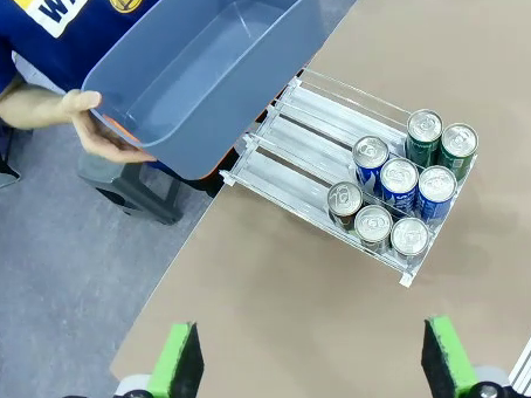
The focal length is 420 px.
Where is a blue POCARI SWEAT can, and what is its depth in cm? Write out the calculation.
Position in the image: (436, 184)
Endpoints: (417, 193), (452, 196)
Apparent span = √((452 − 417)² + (196 − 193)²) = 35 px
Physical span ≈ 4.8 cm
Depth = focal length × physical span / apparent span = 420 × 4.8 / 35 = 57.6 cm
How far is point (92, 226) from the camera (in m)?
1.83
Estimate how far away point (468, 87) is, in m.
0.73
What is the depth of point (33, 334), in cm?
170.2
